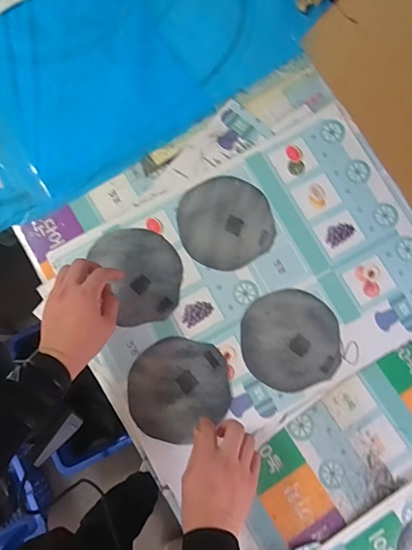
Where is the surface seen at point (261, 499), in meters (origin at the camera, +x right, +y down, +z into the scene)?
(0.081, 0.327, 0.593)

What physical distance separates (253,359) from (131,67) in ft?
1.766

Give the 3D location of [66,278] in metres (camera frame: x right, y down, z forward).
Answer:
(-0.178, 0.004, 0.519)

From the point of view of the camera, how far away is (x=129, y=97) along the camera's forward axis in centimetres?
70.2

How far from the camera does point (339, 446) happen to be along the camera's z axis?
2.000ft

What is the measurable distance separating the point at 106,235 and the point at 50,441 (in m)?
0.312

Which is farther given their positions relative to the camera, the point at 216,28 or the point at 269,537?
the point at 216,28

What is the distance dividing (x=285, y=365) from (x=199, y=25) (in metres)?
0.619

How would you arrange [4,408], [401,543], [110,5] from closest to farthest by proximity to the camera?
[4,408] < [401,543] < [110,5]

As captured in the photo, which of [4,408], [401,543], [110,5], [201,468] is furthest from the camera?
[110,5]

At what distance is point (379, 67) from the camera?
0.517m

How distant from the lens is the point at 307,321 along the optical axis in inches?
24.78

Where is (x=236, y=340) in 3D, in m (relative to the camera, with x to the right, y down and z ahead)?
(0.047, 0.101, 0.628)

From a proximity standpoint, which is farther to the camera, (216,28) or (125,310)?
(216,28)

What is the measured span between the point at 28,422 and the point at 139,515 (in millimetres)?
807

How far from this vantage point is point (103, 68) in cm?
70.0

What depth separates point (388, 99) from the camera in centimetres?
52.3

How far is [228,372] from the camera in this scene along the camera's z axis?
24.32 inches

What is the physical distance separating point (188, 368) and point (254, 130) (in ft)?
1.343

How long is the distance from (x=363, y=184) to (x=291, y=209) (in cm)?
12.8

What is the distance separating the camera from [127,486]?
1.129 metres

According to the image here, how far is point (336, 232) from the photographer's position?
0.659 metres

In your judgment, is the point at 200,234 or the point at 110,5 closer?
the point at 200,234
